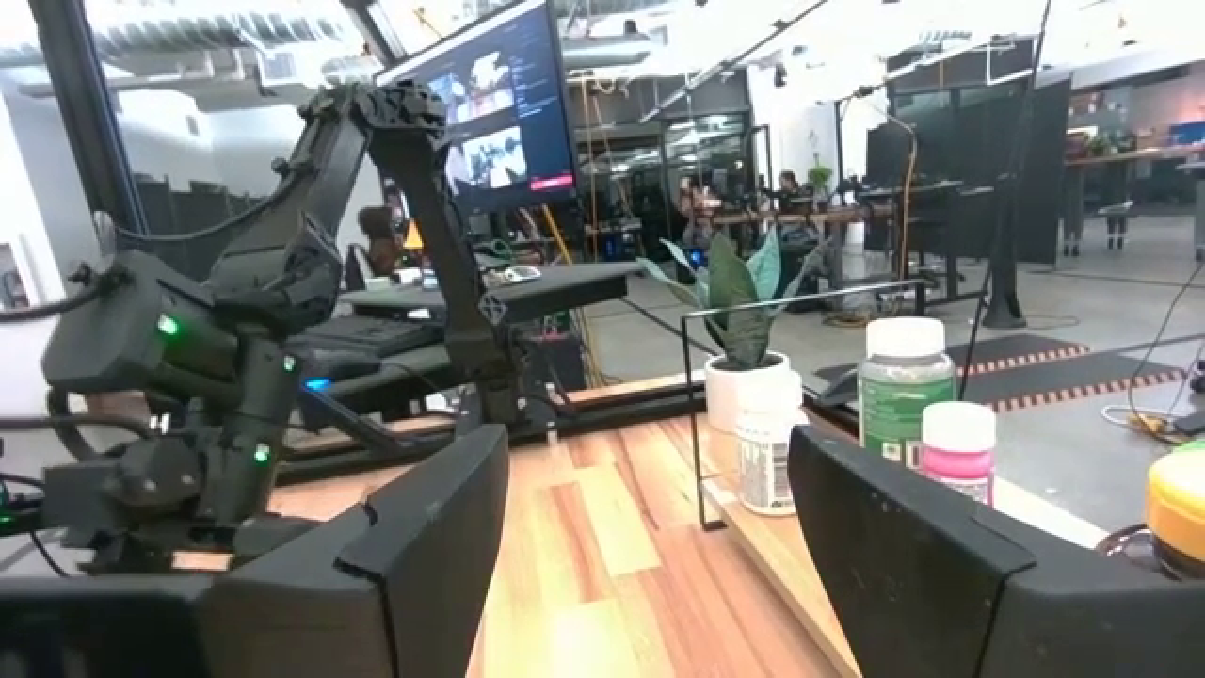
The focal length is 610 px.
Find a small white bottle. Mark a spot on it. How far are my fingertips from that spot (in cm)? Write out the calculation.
Where the fingertips would meet: at (657, 445), depth ≈ 10.9 cm
Small white bottle: at (772, 402), depth ≈ 40.5 cm
Forward = object depth − fingertip depth = 40.5 − 10.9 = 29.6 cm
Right of the fingertips ≈ 10.6 cm
Down from the fingertips ≈ 2.1 cm
Straight-line distance = √(forward² + right² + down²) = √(29.6² + 10.6² + 2.1²) = 31.5 cm
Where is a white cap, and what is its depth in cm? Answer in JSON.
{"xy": [900, 338], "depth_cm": 41.6}
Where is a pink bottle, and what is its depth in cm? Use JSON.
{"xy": [955, 422], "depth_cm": 35.0}
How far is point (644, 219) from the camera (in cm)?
486.1
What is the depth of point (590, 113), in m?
4.778
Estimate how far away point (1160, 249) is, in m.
4.218
